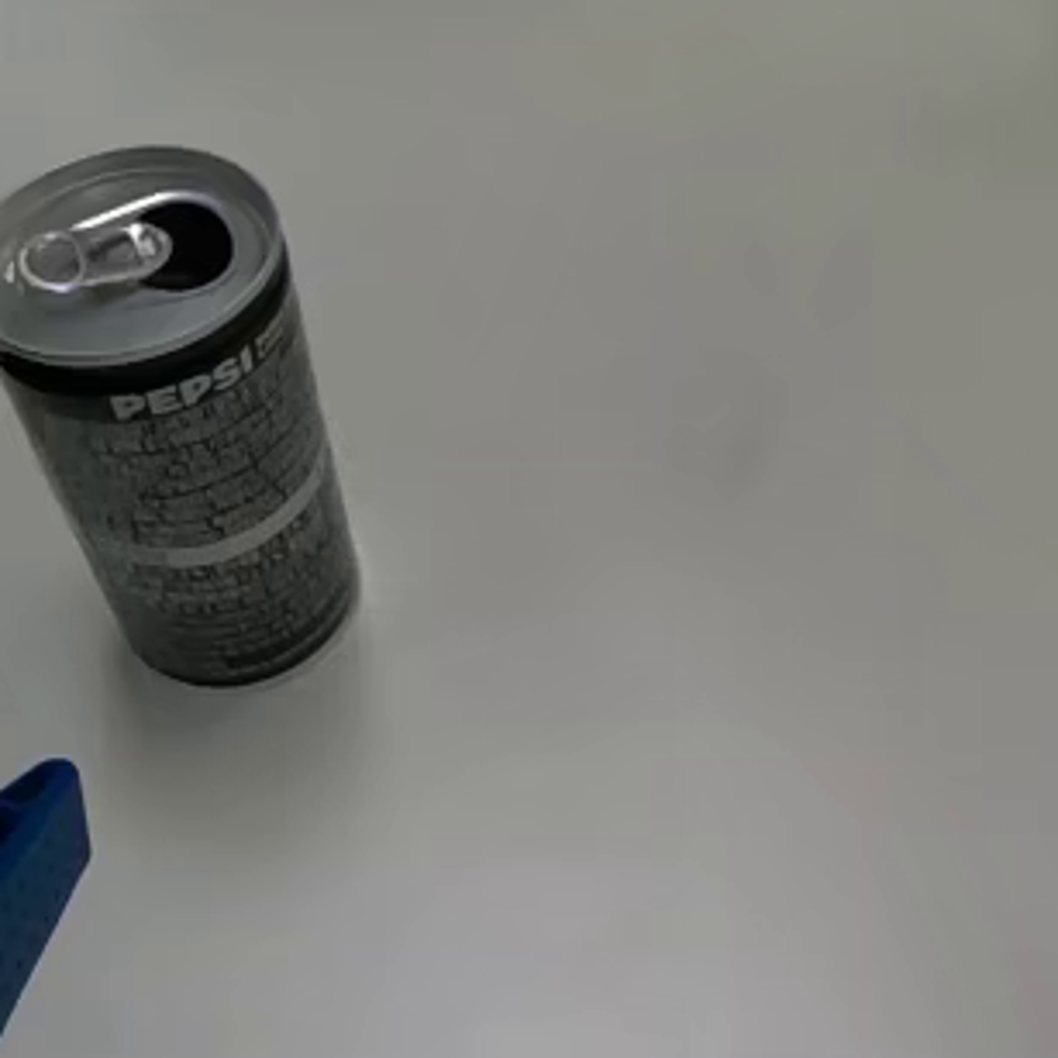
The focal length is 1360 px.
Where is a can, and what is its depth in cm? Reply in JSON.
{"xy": [167, 425], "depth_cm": 21.9}
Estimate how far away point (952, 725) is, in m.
0.281
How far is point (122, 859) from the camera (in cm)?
25.5
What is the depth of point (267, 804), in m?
0.265
